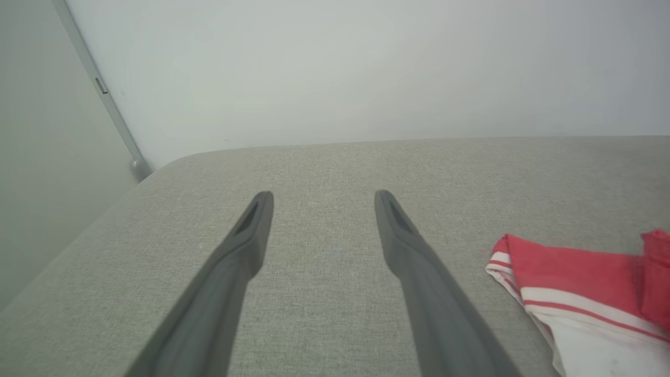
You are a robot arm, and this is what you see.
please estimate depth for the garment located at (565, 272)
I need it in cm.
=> 19.5 cm from the camera.
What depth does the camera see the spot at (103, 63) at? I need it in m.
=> Roughly 0.617 m from the viewpoint.
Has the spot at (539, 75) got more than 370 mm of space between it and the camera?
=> Yep
